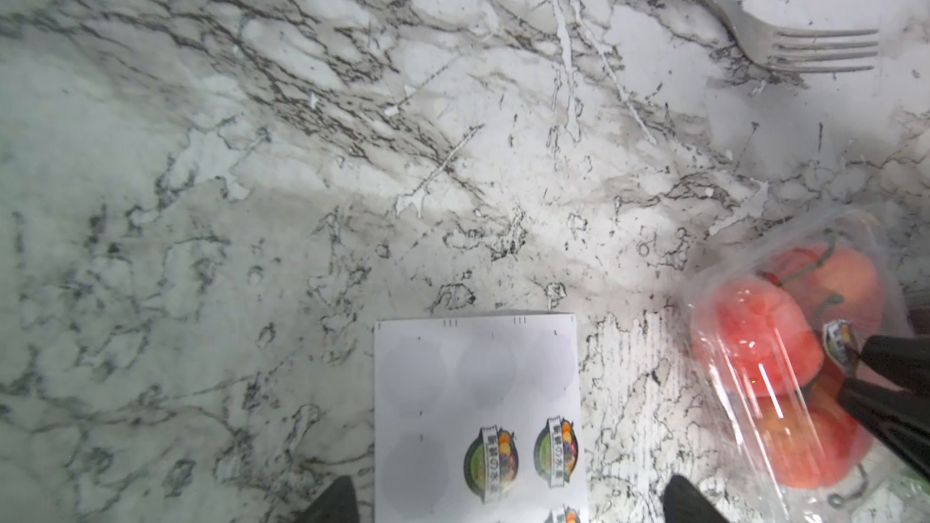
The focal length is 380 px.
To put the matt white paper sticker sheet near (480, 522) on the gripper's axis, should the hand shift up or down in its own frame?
Move down.
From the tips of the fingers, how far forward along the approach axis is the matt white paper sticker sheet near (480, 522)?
0.6 inches in the pointing direction.
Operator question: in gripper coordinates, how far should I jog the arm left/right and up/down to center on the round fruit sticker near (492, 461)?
The gripper should go 0.1 inches left and 0.8 inches down.
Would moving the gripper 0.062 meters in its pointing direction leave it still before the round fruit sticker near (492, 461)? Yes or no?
No.
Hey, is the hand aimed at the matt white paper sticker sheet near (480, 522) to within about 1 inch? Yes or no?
No.
